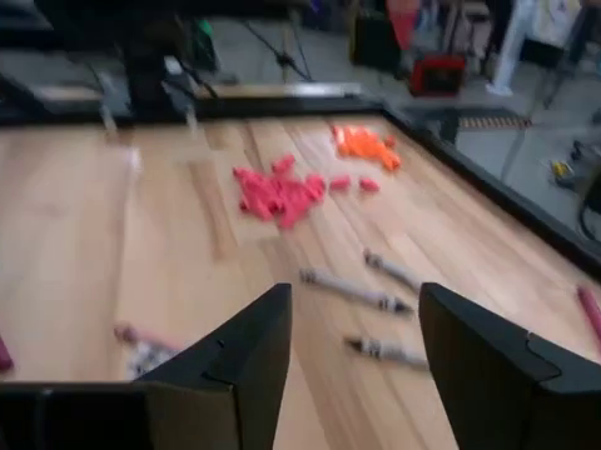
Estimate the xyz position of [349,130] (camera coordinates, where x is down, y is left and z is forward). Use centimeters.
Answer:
(-14.0, -7.4, 59.7)

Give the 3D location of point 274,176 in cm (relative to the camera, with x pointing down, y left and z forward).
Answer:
(-5.6, 2.9, 47.0)

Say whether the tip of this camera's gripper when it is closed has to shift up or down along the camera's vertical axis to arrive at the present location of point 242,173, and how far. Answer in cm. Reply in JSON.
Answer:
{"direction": "up", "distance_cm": 7.7}

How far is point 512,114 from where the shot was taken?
138.51 inches

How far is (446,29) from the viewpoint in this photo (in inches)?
159.74

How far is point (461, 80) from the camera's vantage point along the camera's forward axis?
3.71 metres

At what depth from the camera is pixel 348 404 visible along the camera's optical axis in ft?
0.77

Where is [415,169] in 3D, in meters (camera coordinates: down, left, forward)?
(-0.072, -0.149, 0.517)

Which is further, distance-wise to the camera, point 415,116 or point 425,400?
point 415,116

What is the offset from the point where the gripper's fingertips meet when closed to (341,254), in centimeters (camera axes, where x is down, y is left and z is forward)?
(0.7, -2.0, 24.8)

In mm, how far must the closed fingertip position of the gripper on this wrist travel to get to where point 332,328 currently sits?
182

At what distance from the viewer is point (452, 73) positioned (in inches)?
144.12

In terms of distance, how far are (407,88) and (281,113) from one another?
353.5 centimetres

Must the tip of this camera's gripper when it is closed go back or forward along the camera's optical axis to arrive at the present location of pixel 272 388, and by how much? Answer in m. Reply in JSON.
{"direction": "back", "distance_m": 0.027}

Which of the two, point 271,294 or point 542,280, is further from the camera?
point 542,280

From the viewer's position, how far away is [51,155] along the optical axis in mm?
489

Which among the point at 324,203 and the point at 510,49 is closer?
the point at 324,203

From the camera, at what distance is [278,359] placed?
0.280ft

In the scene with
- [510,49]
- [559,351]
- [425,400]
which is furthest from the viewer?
[510,49]

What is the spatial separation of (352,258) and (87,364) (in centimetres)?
21.0

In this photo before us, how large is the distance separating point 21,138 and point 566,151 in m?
3.38

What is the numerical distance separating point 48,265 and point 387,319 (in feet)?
0.86

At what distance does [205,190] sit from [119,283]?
15.5 cm

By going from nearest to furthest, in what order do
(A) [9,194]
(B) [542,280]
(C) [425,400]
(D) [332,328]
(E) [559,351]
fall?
(E) [559,351] < (C) [425,400] < (D) [332,328] < (B) [542,280] < (A) [9,194]

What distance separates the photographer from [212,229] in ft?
1.24

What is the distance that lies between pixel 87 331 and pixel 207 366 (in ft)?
0.81

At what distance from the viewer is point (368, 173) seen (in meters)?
0.50
